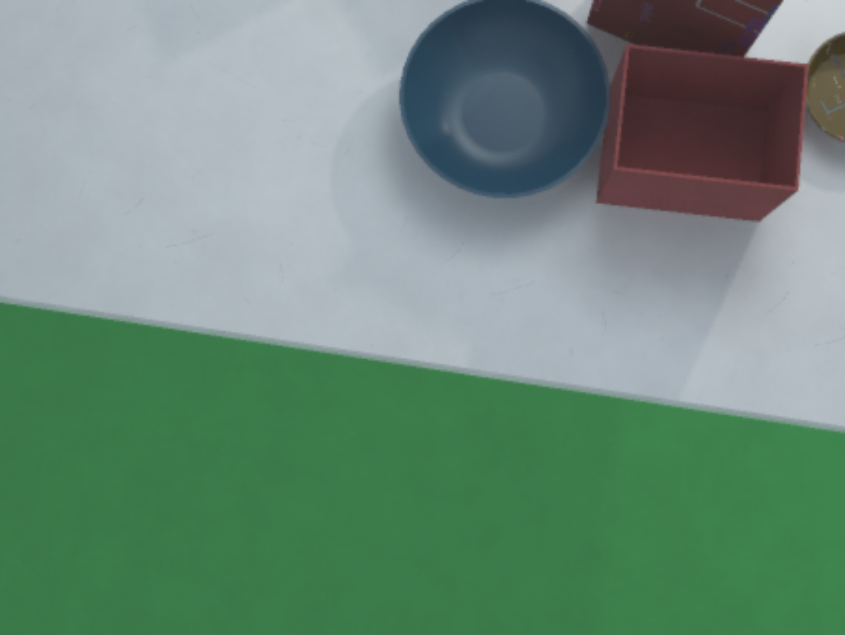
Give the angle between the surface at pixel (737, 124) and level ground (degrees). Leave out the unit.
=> 0
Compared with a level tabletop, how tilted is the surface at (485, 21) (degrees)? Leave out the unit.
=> 54
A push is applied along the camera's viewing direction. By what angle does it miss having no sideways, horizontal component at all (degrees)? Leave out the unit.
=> 8
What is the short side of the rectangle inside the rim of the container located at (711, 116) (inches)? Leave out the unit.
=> 3.1
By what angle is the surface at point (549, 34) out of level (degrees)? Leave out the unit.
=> 52
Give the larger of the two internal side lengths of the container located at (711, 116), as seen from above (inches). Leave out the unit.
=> 4.5
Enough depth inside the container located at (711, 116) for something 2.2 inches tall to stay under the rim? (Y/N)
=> Y
